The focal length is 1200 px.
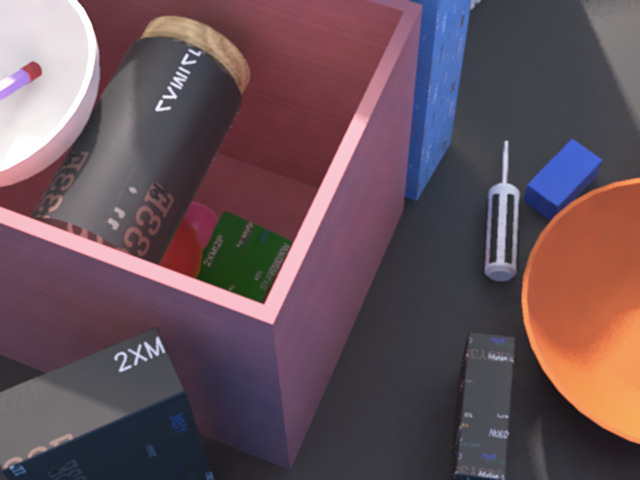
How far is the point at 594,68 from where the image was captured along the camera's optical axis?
885 mm

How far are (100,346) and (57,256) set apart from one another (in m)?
0.110

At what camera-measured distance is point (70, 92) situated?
0.698m

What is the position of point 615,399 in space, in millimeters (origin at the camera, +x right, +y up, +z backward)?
(186, -100, -754)

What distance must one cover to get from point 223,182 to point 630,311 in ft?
0.952

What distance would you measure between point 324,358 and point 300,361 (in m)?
0.075

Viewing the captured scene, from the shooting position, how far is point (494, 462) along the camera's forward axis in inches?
26.53

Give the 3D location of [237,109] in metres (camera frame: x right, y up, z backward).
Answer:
(-0.048, 0.076, -0.696)

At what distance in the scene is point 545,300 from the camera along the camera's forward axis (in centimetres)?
76.8

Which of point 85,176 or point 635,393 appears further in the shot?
point 635,393

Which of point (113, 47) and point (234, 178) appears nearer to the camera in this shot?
point (113, 47)

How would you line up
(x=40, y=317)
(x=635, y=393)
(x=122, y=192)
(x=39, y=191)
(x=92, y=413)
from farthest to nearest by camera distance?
(x=39, y=191), (x=635, y=393), (x=40, y=317), (x=122, y=192), (x=92, y=413)

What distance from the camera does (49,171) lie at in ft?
2.775

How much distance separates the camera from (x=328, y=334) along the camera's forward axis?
0.708m

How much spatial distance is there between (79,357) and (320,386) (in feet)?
0.488

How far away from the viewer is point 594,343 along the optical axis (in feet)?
2.547

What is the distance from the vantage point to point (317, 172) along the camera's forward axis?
2.682 feet

